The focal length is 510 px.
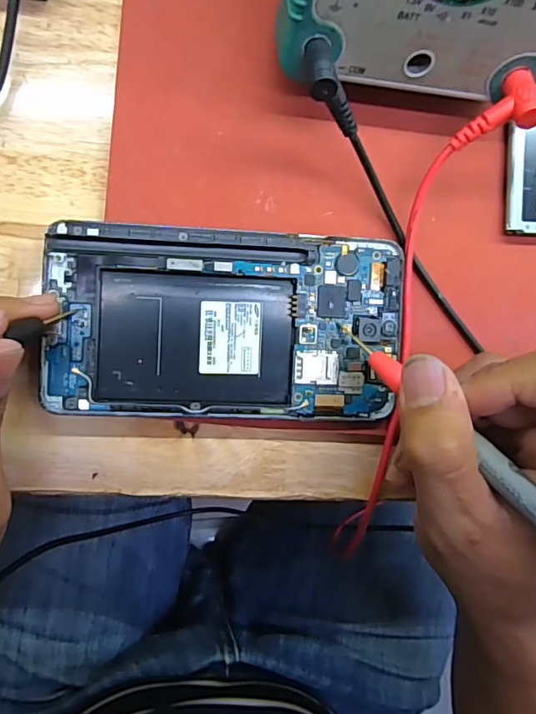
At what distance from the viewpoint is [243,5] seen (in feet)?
0.669

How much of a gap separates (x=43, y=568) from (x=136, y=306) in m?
0.222

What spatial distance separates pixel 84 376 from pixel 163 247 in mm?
61

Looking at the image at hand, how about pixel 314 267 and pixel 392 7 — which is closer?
pixel 392 7

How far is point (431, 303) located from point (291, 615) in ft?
1.039

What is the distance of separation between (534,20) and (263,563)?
1.354ft

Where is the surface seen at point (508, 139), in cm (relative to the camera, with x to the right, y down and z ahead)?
(10.5, -9.7, 23.0)

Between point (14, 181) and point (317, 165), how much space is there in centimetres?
12.7

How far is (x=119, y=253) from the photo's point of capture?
200 millimetres

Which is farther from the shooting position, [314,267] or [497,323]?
[497,323]

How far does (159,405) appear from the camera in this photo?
21.0 cm

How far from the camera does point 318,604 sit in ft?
1.421

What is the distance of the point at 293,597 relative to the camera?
1.440ft

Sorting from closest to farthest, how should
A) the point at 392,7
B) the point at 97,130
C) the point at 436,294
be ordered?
the point at 392,7 → the point at 97,130 → the point at 436,294

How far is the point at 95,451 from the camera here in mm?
218

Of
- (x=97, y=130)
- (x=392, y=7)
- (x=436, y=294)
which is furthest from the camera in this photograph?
(x=436, y=294)

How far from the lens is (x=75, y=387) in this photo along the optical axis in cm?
20.2

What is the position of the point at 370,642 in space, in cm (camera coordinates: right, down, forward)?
(7.7, 22.2, 42.2)

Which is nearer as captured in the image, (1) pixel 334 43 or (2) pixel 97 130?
(1) pixel 334 43

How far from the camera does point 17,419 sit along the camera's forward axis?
20.9 cm

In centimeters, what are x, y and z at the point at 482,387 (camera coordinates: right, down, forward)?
(6.9, 0.9, 17.3)

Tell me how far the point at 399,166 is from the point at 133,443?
0.167m

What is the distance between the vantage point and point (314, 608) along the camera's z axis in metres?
0.433
